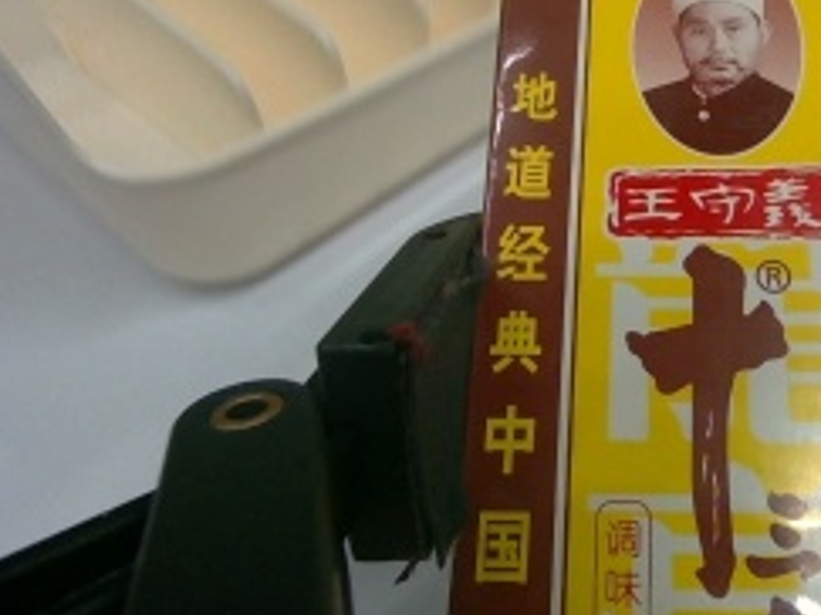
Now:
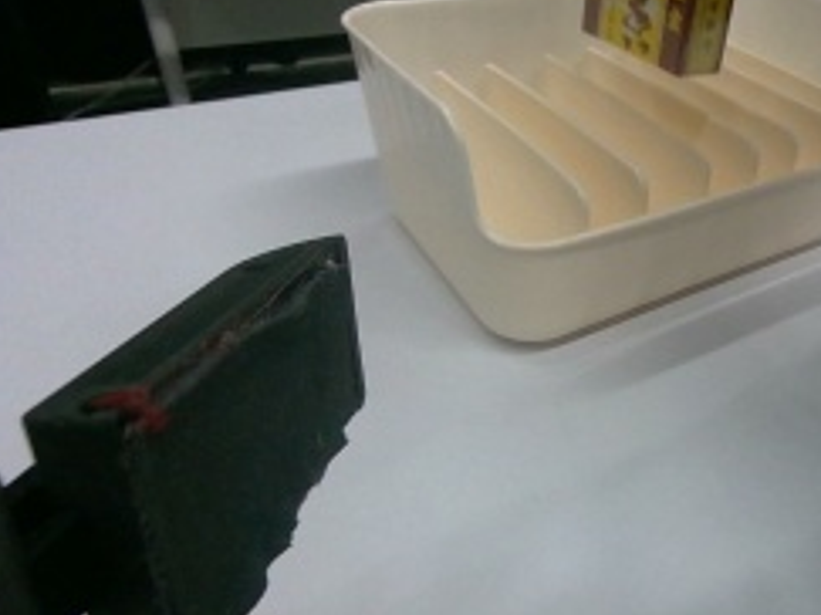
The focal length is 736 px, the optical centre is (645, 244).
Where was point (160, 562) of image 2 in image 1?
on the gripper
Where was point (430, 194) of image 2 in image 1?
[5, 106]
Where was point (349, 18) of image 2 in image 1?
out of view
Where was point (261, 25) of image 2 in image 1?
out of view
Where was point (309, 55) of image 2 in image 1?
out of view
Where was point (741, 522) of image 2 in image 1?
hidden
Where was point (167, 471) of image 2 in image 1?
on the gripper
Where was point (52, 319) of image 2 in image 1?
out of view
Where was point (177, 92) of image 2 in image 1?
out of view
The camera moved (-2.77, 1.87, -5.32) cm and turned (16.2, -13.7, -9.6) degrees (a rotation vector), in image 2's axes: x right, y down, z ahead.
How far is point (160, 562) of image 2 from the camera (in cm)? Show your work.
In image 1: it moves with the camera, so can't triangulate
Depth by eye ≈ 5.6 cm
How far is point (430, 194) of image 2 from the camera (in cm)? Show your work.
In image 1: (5, 106)
Lens distortion: small
Corrected for the turn = (5, 106) rotated by (-16.2, 13.7, 9.6) degrees = (286, 247)
Shift in x = 286 − 430 = -144 px
Pixels from centre = 286 − 645 = -359 px
Depth = (focal length × move right − pixels from centre × move ahead) ÷ shift = (736 × (-2.77) − (-359) × (-5.32)) ÷ (-144) = (-2038.72 − 1909.88) ÷ (-144) = -3948.6 ÷ (-144) = 27.4 cm
